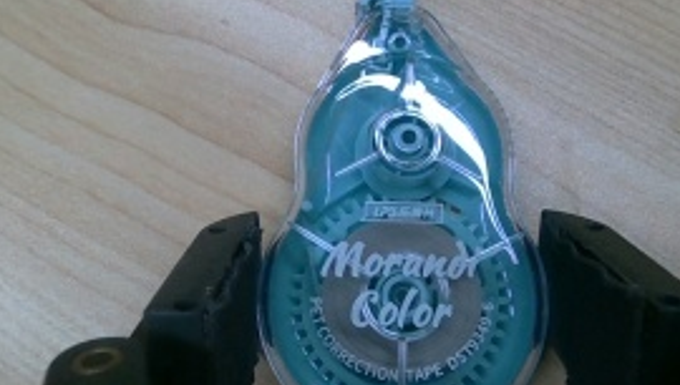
(1) Give me the difference in range between the spot at pixel x=109, y=54 and the spot at pixel x=389, y=36, the first being farther.
Solution: About 3.2 cm.
(2) Guess how far the teal correction tape dispenser at x=401, y=275 is from the lens.
Solution: Its depth is about 7.9 cm.
(3) Could you work out the distance between the teal correction tape dispenser at x=401, y=275 and the spot at pixel x=363, y=21?
Solution: Approximately 4.2 cm.
